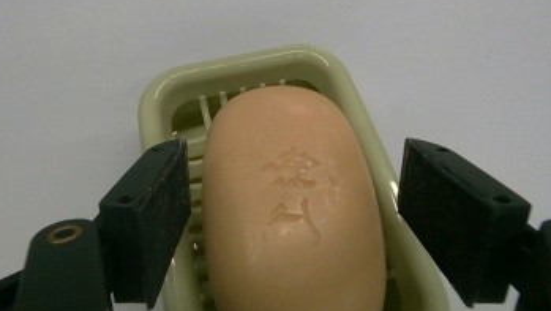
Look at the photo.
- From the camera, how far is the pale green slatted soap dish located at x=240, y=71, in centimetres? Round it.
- 14 centimetres
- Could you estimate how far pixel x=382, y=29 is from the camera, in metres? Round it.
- 0.19 metres
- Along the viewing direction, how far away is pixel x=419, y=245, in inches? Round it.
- 4 inches
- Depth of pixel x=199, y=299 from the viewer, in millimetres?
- 106 millimetres
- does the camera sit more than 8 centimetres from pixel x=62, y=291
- no
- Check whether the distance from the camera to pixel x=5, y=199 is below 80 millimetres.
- no
